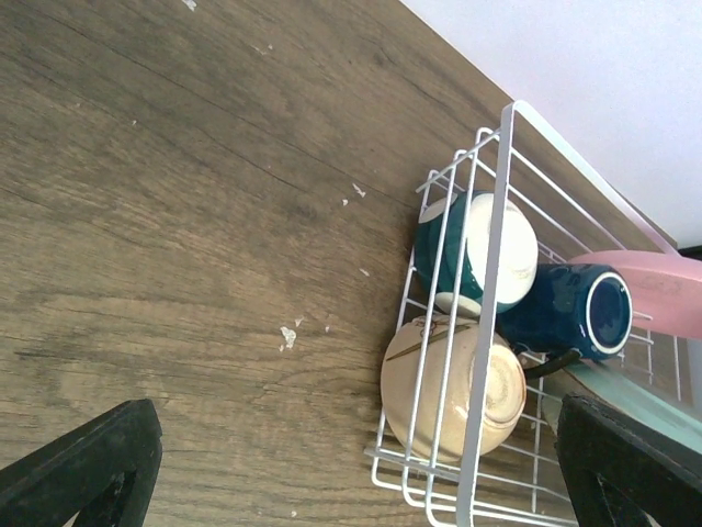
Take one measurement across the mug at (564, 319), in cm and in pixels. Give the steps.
Physical size ≈ 8.5 cm
Opposite edges: (551, 265), (575, 359)
Size in pixels = √((575 − 551)² + (359 − 265)²) = 97 px
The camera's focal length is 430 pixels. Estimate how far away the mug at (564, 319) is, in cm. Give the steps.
Depth = focal length × physical size / size in pixels = 430 × 8.5 / 97 = 37.7 cm
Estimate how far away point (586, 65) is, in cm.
48.8
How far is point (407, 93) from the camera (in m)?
0.429
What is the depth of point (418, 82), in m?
0.443
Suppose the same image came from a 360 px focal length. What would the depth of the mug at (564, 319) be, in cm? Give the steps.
Depth = focal length × physical size / size in pixels = 360 × 8.5 / 97 = 31.5 cm
